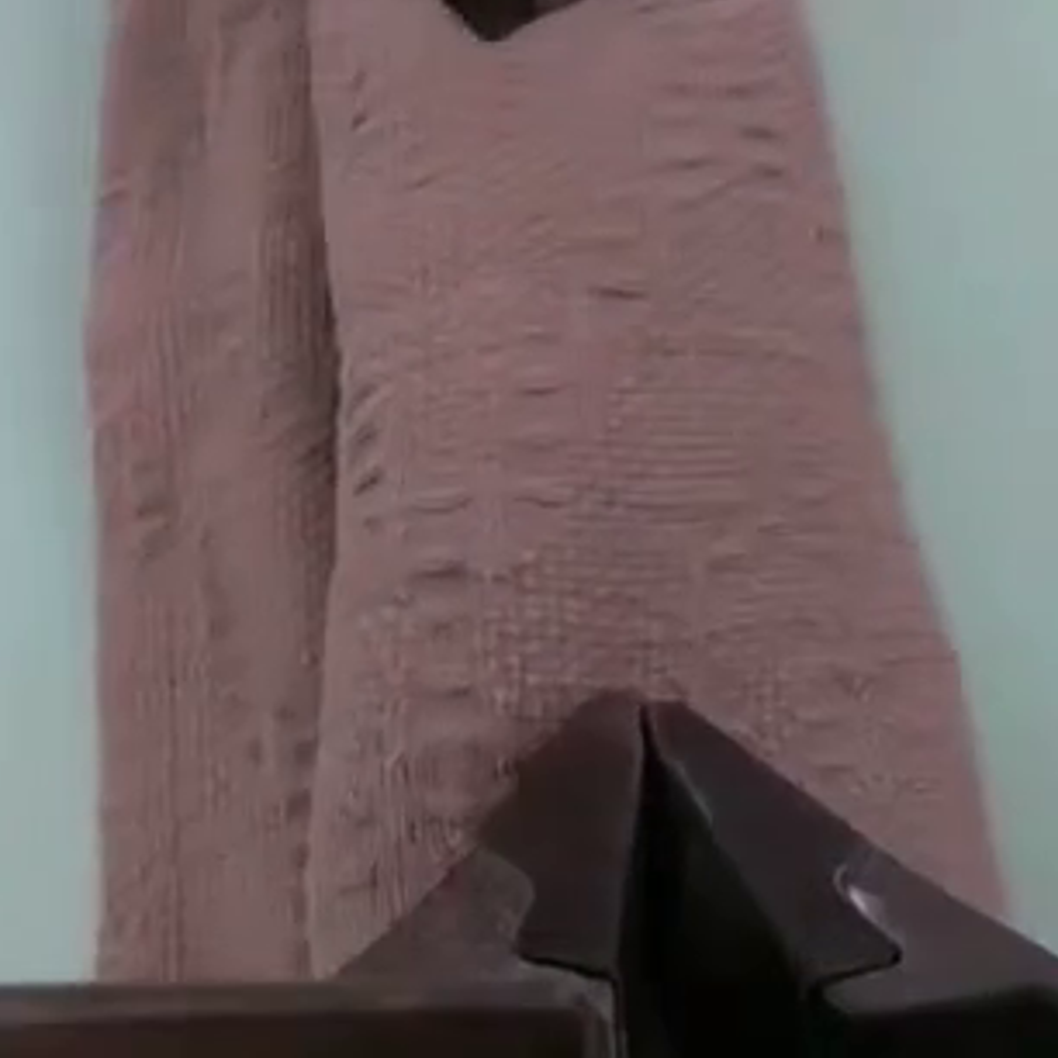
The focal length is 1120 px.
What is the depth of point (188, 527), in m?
0.134
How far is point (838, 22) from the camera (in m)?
0.182
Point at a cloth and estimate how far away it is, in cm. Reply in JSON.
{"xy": [499, 478], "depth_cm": 11.4}
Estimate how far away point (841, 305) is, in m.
0.121
